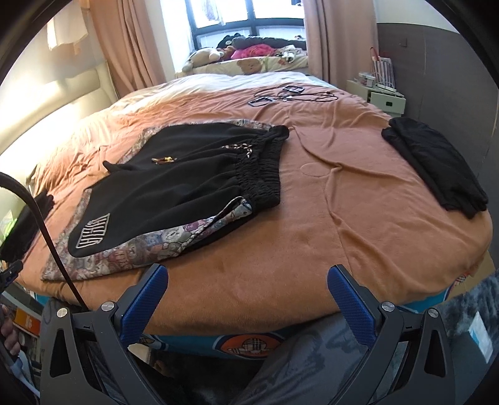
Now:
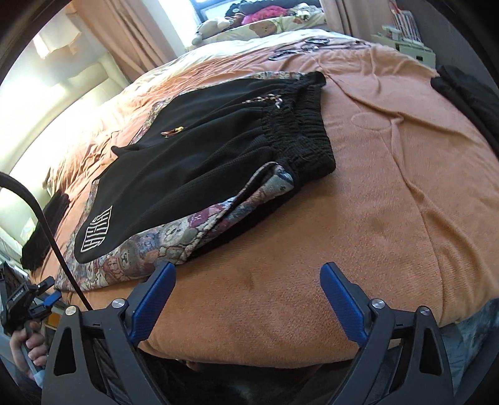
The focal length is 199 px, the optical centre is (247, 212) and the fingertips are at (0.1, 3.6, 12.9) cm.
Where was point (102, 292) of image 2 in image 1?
[101, 280]
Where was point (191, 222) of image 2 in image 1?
[185, 229]
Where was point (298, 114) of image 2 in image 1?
[262, 162]
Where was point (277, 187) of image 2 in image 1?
[241, 212]
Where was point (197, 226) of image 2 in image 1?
[191, 231]
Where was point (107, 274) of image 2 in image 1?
[111, 263]
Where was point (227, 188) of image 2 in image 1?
[210, 210]
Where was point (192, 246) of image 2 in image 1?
[187, 243]
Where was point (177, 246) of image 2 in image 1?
[176, 242]
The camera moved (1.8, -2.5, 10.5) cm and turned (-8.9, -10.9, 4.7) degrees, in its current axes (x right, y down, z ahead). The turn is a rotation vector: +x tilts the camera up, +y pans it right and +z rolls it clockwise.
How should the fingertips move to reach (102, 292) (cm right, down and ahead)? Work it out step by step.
Same point in image 1: (101, 280)
Lens distortion: too large to triangulate
Depth by eye ≈ 19.6 cm
Right of the camera ≈ -19.6 cm
Down from the camera ≈ 10.7 cm
From the fingertips = (right, down, depth) − fingertips = (-19.6, 10.7, 19.6) − (0.1, 3.6, 12.9) = (-19.7, 7.1, 6.7) cm
Between the fingers? no
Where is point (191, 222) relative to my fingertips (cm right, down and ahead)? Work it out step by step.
Same point in image 1: (185, 229)
Lens distortion: small
Corrected for the turn = (185, 229) rotated by (8.9, 10.9, -4.7) degrees = (225, 201)
Parallax in x = 225 − 191 = 34 px
Pixels from centre = 225 − 247 = -22 px
Depth = (focal length × move right − pixels from centre × move ahead) / parallax = (199 × 1.8 − (-22) × 10.5) / 34 = (358.2 − (-231)) / 34 = 589.2 / 34 = 17.3 cm
Right of the camera ≈ -5.1 cm
Down from the camera ≈ 0.9 cm
From the fingertips = (right, down, depth) − fingertips = (-5.1, 0.9, 17.3) − (0.1, 3.6, 12.9) = (-5.2, -2.7, 4.4) cm
Between the fingers? no
